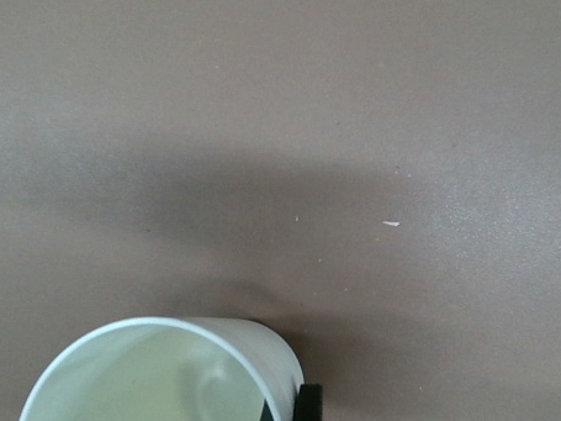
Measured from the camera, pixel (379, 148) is 0.193 m away.
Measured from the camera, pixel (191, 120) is 0.207 m away.
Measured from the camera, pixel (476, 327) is 0.186 m away.
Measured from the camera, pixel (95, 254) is 0.215 m away.
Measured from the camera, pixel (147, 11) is 0.211 m away.
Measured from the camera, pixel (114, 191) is 0.214 m away.
